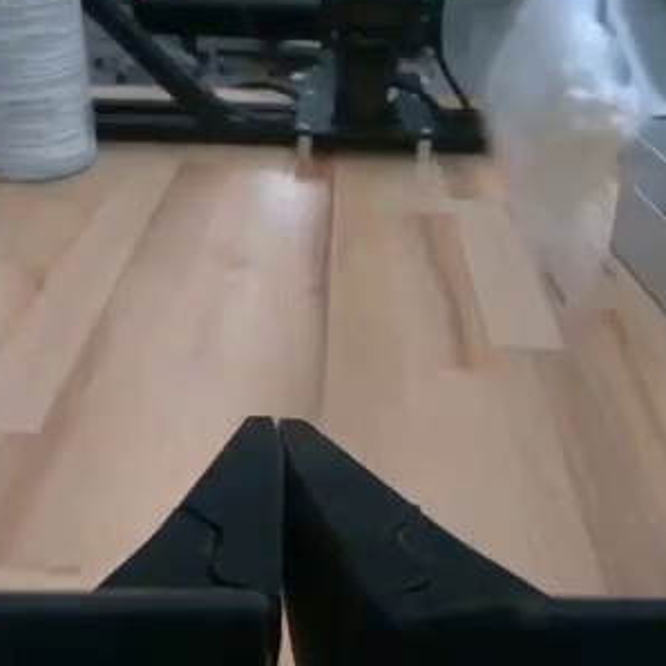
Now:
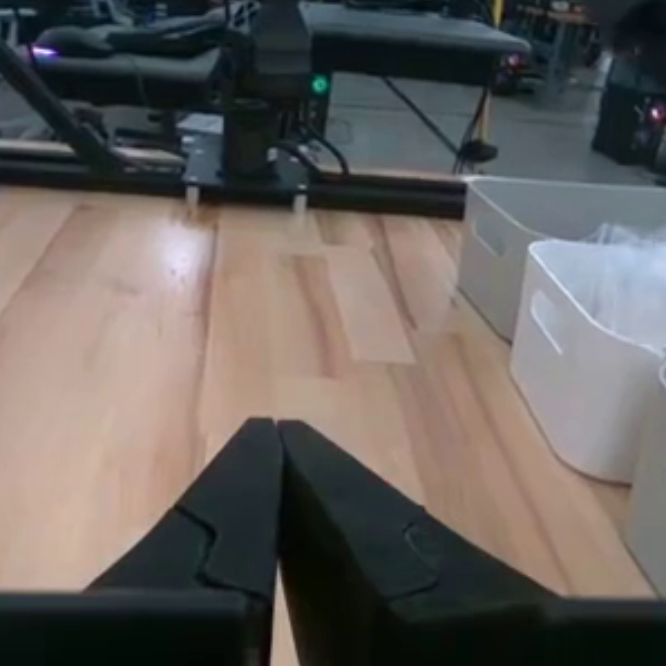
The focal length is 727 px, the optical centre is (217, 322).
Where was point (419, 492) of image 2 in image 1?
[575, 516]
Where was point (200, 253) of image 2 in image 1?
[315, 215]
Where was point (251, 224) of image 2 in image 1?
[370, 177]
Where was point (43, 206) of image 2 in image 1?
[148, 165]
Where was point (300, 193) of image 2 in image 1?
[424, 137]
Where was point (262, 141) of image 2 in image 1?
[379, 81]
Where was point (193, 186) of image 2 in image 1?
[305, 135]
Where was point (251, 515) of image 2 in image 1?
on the gripper
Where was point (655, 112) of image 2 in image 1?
out of view
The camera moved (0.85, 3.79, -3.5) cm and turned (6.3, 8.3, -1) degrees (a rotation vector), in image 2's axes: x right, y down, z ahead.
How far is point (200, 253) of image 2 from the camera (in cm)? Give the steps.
Match in image 1: (315, 215)
Lens distortion: small
Without the rotation = (315, 215) rotated by (-6.3, -8.3, 1) degrees = (210, 297)
Parallax in y = 297 - 253 = 44 px
Pixels from centre = 297 - 322 = -25 px
Depth = (focal length * move down - pixels from centre * move ahead) / parallax = (727 * 3.79 - (-25) * (-3.5)) / 44 = (2755.33 - 87.5) / 44 = 2667.83 / 44 = 60.6 cm
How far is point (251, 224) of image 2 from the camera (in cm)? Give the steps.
Match in image 1: (370, 177)
Lens distortion: small
Without the rotation = (370, 177) rotated by (-6.3, -8.3, 1) degrees = (263, 262)
Parallax in y = 262 - 224 = 38 px
Pixels from centre = 262 - 322 = -60 px
Depth = (focal length * move down - pixels from centre * move ahead) / parallax = (727 * 3.79 - (-60) * (-3.5)) / 38 = (2755.33 - 210) / 38 = 2545.33 / 38 = 67.0 cm
